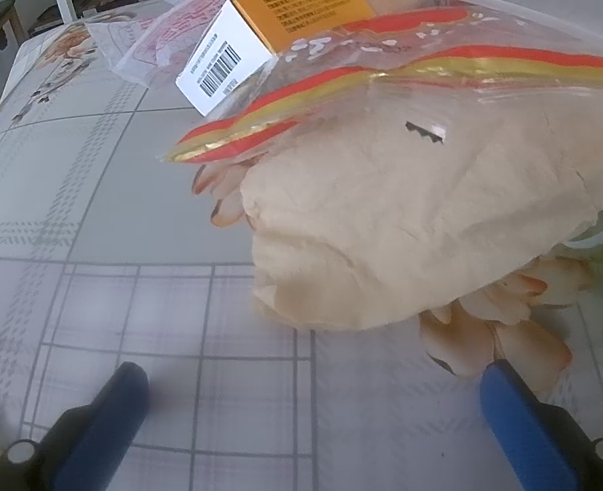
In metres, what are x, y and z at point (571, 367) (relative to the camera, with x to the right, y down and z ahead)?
(0.095, 0.043, 0.117)

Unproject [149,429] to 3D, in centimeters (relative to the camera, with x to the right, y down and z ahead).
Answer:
(-4.6, 5.4, 10.7)

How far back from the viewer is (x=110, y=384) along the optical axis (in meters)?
0.09

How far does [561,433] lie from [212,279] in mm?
114

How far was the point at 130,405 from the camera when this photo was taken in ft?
0.31

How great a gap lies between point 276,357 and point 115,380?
49 mm

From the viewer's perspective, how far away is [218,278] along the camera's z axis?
0.454 ft

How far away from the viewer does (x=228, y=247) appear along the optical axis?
14.6 cm

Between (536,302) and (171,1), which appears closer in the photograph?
(536,302)

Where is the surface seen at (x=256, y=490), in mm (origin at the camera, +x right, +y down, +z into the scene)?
(-13, 67, 98)

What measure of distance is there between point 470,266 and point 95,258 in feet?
0.43

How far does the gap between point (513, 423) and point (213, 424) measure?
8.1cm

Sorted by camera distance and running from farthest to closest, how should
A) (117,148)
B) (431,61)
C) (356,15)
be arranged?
1. (117,148)
2. (356,15)
3. (431,61)

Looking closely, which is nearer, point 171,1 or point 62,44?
point 62,44

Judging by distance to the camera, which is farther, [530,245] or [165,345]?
[165,345]

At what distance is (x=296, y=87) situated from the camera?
0.09m

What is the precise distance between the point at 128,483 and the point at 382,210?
0.10m

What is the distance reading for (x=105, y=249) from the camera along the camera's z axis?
0.15 meters

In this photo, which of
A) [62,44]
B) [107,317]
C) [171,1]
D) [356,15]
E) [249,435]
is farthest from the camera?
[171,1]

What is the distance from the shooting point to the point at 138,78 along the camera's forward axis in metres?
0.21

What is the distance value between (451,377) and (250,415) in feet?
0.20

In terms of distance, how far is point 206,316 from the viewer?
5.12 inches

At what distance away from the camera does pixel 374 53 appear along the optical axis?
0.09m
